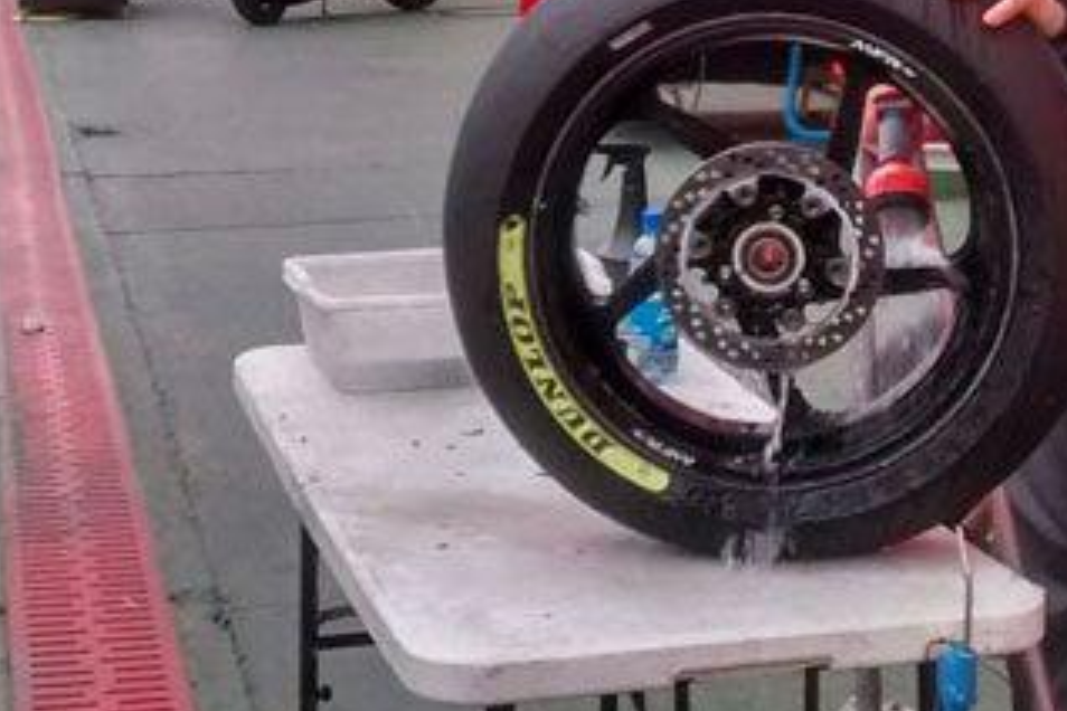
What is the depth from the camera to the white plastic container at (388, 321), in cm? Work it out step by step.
Edge pixels: (283, 261), (470, 382)
Actual size across the view ≈ 29.1 cm
Size in pixels = √((470 − 283)² + (382 − 261)²) = 223 px
Focal length ≈ 2110 px
Distance = focal length × actual size ÷ size in pixels = 2110 × 29.1 ÷ 223 = 275.3 cm
